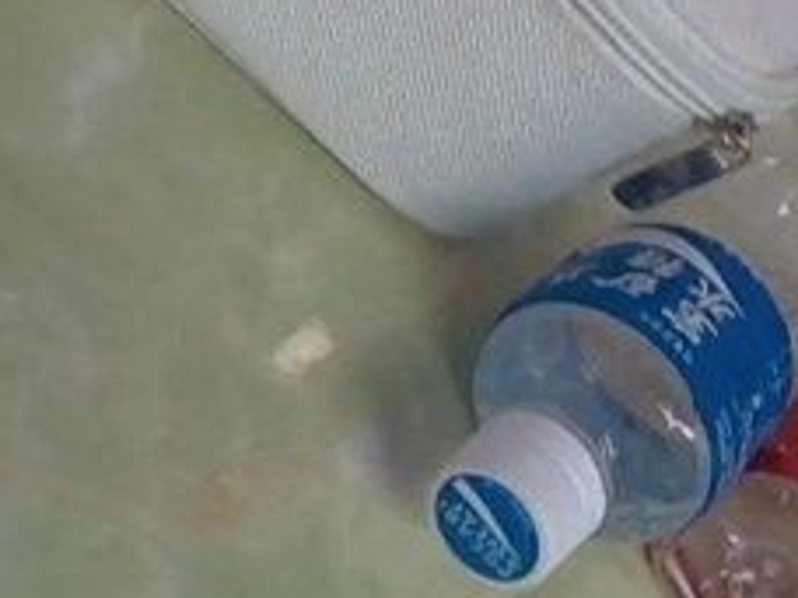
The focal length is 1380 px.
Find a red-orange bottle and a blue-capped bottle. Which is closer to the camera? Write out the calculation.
Red-orange bottle: pixel (789, 582), depth ≈ 32.8 cm
Blue-capped bottle: pixel (642, 372), depth ≈ 28.7 cm
Depths: 28.7 < 32.8
Closer to the camera: blue-capped bottle
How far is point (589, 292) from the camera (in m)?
0.295
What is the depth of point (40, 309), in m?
0.253
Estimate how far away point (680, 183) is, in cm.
30.2
